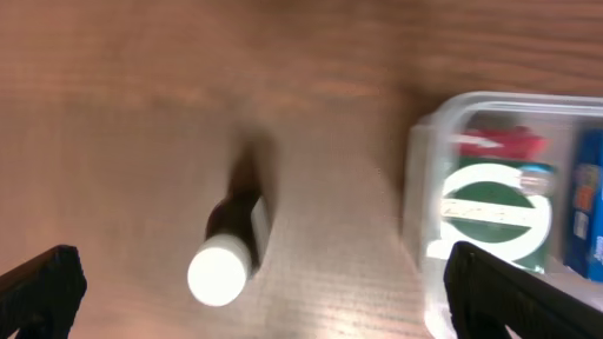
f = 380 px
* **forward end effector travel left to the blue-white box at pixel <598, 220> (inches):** 4.9
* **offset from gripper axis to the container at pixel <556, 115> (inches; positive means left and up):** (-8.7, -1.6)
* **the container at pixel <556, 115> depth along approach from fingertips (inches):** 7.1
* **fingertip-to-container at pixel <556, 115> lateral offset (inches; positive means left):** -8.7
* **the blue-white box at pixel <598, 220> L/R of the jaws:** right
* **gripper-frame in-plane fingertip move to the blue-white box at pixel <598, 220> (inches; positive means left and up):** (-8.8, -3.5)
